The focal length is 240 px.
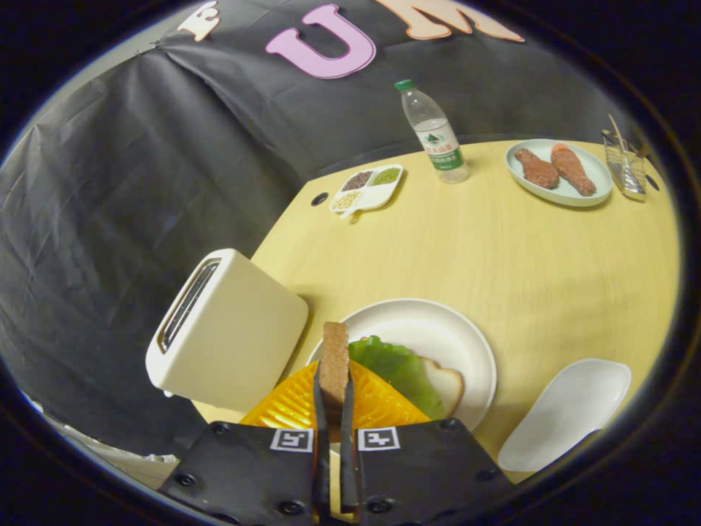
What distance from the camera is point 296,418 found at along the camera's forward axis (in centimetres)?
7.5

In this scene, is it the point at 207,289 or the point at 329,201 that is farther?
the point at 329,201

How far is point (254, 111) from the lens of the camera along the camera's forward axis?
637 millimetres

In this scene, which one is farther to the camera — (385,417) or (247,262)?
(247,262)

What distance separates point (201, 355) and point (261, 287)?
4.58 inches

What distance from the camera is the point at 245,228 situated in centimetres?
82.7

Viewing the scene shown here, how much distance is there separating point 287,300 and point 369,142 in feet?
2.080

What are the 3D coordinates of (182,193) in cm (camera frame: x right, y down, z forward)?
(-57.1, -28.3, 64.7)

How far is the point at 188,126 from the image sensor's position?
0.592 metres

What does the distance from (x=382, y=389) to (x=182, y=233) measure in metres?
0.827

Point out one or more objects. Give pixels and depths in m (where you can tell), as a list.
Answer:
- cream toaster (228, 333): 0.226 m
- utensil basket (623, 162)
- oblong white tray (565, 413)
- leafy greens (399, 369)
- round white plate (447, 329): 0.224 m
- water bottle (435, 136)

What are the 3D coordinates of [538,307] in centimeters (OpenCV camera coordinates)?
(19.9, 5.1, 19.0)

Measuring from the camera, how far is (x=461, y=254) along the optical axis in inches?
11.34

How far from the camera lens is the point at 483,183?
35.0 cm

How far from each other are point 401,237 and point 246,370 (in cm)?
30.8

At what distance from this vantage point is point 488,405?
0.142 meters

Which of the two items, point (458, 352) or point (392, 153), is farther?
point (392, 153)

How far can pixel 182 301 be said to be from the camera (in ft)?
0.851
